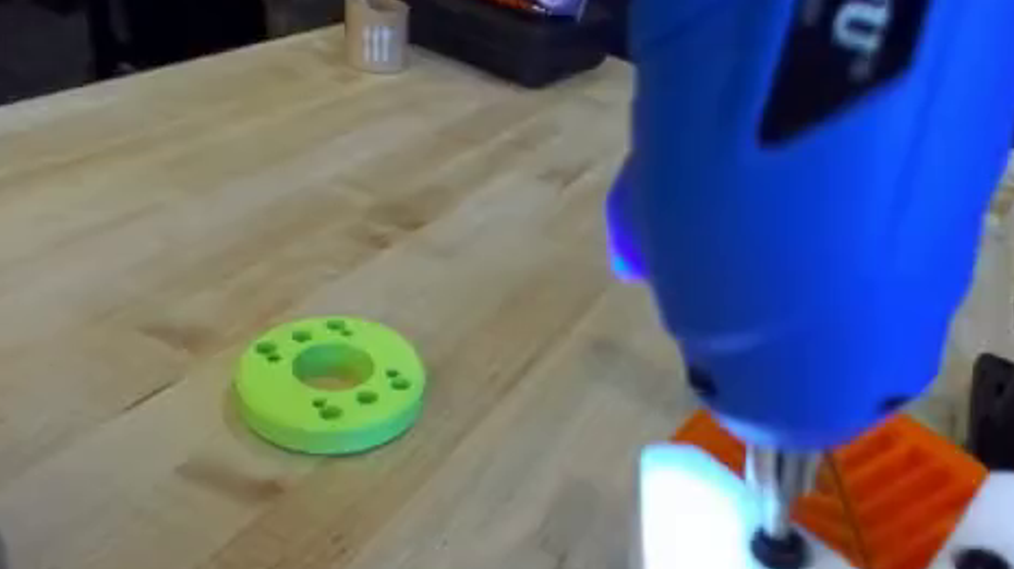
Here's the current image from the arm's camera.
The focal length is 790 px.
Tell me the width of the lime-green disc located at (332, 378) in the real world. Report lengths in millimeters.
86
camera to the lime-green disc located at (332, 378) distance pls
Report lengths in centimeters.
40.5
